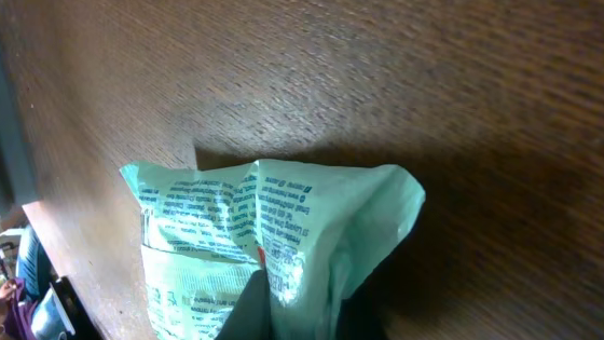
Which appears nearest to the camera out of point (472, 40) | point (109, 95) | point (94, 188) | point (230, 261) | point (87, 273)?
point (472, 40)

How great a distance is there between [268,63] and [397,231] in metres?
0.060

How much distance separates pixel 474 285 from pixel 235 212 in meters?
0.067

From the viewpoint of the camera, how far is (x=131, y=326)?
30.9 centimetres

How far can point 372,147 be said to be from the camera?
0.281 feet

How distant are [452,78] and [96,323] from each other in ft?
1.660

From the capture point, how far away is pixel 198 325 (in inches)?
4.93

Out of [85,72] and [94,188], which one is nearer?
[85,72]

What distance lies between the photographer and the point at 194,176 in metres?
0.125

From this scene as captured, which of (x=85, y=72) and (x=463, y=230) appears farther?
(x=85, y=72)

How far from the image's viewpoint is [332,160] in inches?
3.75

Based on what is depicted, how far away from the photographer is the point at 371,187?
0.255ft

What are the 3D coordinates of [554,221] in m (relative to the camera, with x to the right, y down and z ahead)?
(0.046, 0.009, 0.063)

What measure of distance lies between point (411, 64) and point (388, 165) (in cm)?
2.2

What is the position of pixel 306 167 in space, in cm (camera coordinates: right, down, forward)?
(0.1, -0.1, 9.1)

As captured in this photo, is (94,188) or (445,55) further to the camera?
(94,188)

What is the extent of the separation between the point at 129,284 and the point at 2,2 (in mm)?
298

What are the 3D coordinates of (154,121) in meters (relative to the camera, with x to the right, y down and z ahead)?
(-0.070, -0.023, 0.166)

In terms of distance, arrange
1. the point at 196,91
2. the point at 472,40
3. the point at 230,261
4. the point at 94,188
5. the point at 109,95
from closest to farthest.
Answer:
the point at 472,40, the point at 230,261, the point at 196,91, the point at 109,95, the point at 94,188

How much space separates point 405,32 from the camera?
0.072 m

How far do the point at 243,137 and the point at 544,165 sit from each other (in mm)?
87

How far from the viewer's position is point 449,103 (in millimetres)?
70

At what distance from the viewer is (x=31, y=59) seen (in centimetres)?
30.8
